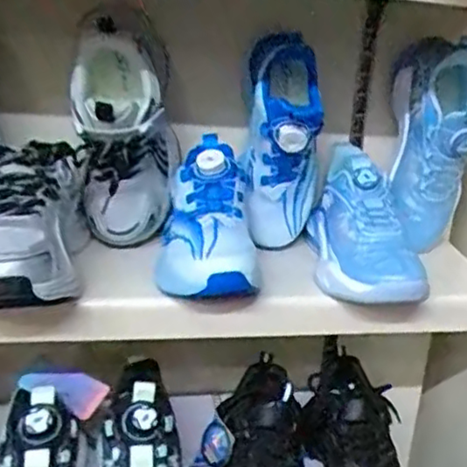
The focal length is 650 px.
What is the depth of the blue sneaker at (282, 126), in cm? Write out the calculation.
Opposite edges: (290, 31), (274, 249)
Real span across the view ≈ 23.1 cm
Span in the image = √((290 - 274)² + (249 - 31)²) = 219 px
Depth = focal length × real span / span in the image = 650 × 23.1 / 219 = 68.6 cm
